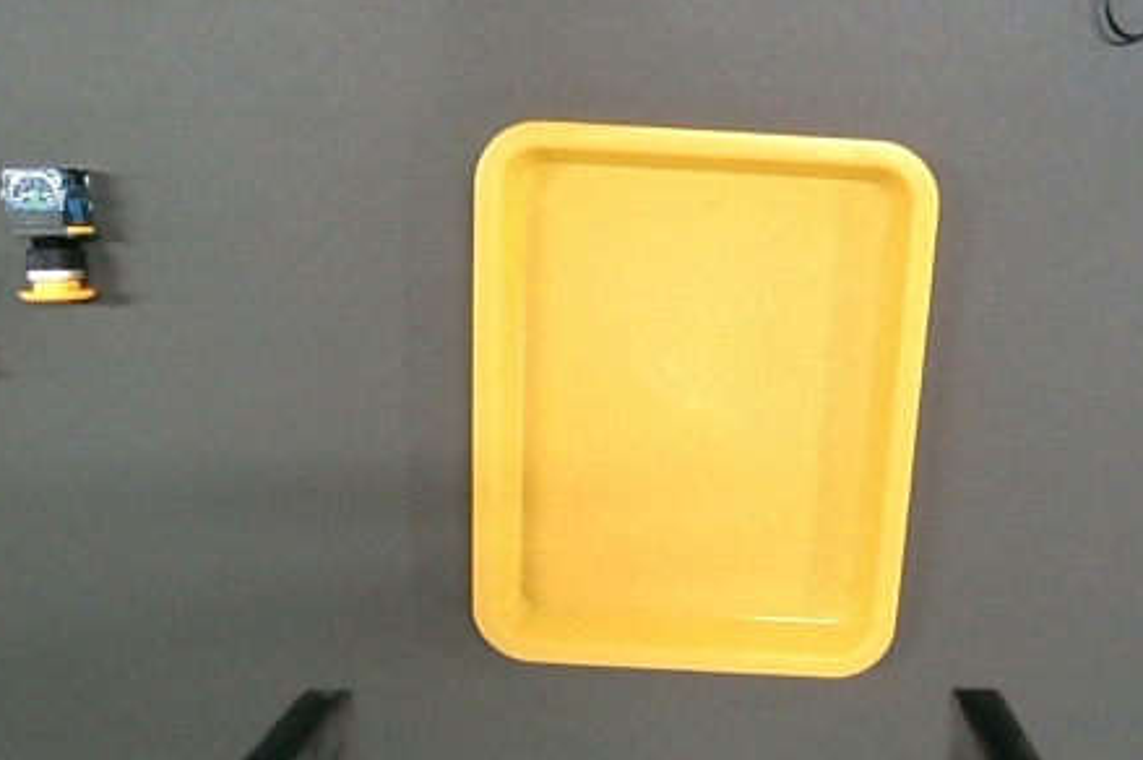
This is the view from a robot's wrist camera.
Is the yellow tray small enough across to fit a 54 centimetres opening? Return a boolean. true
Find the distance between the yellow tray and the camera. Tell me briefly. Its depth is about 63.1 centimetres.
